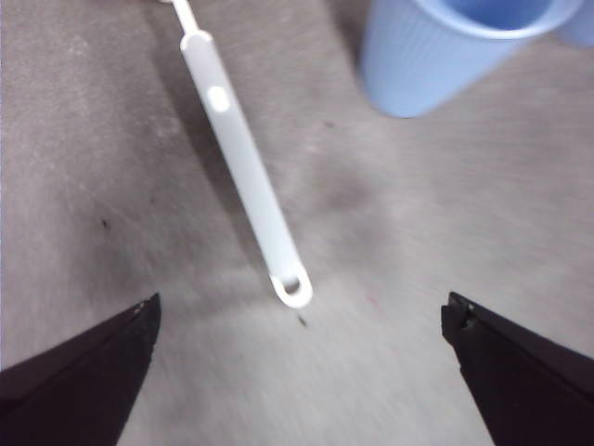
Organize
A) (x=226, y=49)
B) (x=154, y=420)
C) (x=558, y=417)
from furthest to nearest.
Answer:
(x=226, y=49) → (x=154, y=420) → (x=558, y=417)

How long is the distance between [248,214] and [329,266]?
0.188ft

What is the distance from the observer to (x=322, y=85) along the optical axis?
0.271 m

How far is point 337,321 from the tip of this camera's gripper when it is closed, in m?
0.117

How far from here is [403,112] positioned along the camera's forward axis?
0.838 ft

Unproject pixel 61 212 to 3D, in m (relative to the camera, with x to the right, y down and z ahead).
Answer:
(-0.137, -0.006, 0.239)

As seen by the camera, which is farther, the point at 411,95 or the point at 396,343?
the point at 396,343

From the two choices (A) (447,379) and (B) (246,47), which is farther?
(B) (246,47)

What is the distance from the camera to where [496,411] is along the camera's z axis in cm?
10.7

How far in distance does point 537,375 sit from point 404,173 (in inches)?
7.39

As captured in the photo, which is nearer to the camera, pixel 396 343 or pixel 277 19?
pixel 396 343

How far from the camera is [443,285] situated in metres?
0.255

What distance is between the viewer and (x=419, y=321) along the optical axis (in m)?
0.250

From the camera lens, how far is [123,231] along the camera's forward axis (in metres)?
0.241

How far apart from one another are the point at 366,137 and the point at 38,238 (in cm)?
20.0

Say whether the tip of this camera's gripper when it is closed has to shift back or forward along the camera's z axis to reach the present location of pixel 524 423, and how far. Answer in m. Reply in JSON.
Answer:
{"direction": "back", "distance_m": 0.037}

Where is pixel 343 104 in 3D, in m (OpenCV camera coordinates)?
(0.026, -0.076, 0.270)

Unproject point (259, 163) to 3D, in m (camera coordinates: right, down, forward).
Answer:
(-0.027, -0.036, 0.255)

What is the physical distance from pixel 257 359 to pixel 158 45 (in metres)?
0.200

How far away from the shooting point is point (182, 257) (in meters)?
0.241

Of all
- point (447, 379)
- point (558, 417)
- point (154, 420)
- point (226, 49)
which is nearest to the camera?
point (558, 417)

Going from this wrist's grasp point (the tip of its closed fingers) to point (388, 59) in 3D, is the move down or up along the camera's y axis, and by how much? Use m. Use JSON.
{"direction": "up", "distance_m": 0.108}

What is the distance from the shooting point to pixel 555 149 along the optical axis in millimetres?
281

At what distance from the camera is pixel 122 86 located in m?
0.257

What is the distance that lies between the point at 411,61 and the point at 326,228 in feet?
0.339

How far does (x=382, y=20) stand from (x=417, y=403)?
203 millimetres

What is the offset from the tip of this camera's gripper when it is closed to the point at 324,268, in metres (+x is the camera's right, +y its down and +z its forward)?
(0.012, -0.001, 0.117)
